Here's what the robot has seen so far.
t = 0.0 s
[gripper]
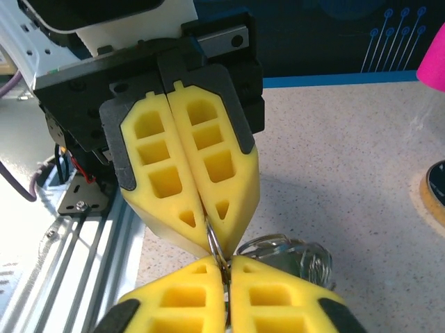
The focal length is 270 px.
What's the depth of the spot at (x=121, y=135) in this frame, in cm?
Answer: Looks like 10.3 cm.
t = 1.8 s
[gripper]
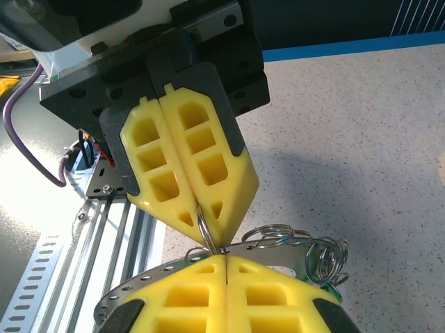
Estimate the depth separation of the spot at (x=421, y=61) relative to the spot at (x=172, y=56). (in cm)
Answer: I'd say 42.9 cm.
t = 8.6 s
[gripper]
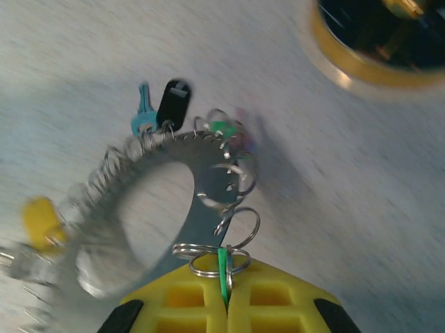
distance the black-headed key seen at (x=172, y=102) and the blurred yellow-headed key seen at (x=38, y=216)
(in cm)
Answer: 13.8 cm
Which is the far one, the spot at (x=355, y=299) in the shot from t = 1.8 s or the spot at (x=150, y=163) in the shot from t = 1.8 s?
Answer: My answer is the spot at (x=355, y=299) in the shot from t = 1.8 s.
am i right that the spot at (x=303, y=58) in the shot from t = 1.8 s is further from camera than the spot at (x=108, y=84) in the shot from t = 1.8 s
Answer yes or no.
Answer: yes
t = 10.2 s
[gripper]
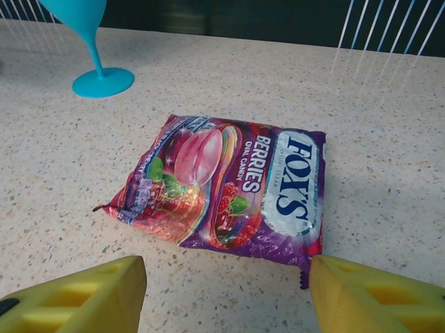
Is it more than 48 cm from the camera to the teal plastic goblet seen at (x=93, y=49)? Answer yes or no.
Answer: no
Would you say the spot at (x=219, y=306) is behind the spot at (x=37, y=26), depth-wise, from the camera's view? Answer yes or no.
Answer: no
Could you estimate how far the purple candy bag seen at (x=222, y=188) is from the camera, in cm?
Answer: I'd say 18.6 cm.
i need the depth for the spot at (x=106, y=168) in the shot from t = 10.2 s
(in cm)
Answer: It's 23.5 cm away.
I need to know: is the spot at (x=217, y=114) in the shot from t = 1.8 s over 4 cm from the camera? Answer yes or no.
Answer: yes
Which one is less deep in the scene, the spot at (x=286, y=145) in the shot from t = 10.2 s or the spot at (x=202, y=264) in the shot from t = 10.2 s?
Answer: The spot at (x=202, y=264) in the shot from t = 10.2 s is closer to the camera.
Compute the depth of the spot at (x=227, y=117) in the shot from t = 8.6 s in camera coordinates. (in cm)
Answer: Somewhere near 22.9 cm.
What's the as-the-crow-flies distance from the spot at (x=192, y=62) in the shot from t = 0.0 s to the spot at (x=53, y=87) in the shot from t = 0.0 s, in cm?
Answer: Estimated: 5.9 cm.
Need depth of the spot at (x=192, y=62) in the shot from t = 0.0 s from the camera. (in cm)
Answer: Looks like 11.5 cm.
